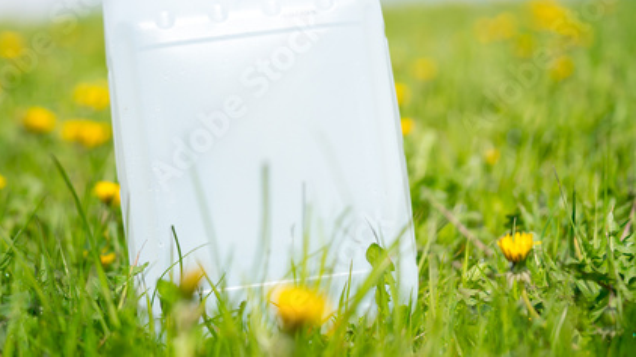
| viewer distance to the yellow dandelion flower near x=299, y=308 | 51.2 cm |
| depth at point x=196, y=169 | 64.2 cm |
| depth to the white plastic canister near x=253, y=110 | 65.0 cm |
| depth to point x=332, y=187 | 64.5 cm |
